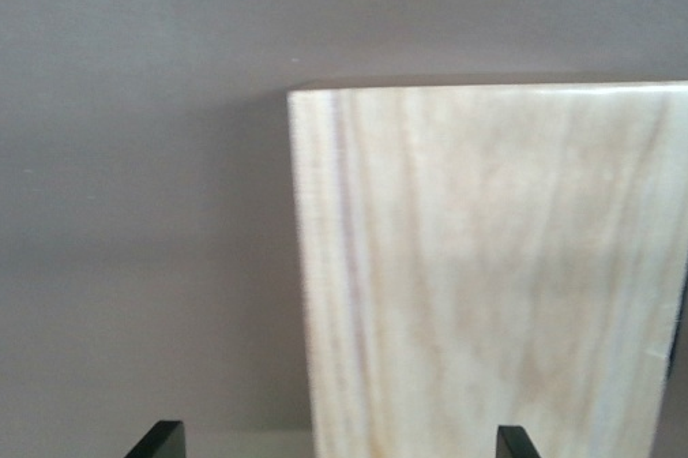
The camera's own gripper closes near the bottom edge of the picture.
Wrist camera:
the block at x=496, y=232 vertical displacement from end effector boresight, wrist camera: 6.1cm up
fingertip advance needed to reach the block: 18.4cm
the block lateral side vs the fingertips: Right
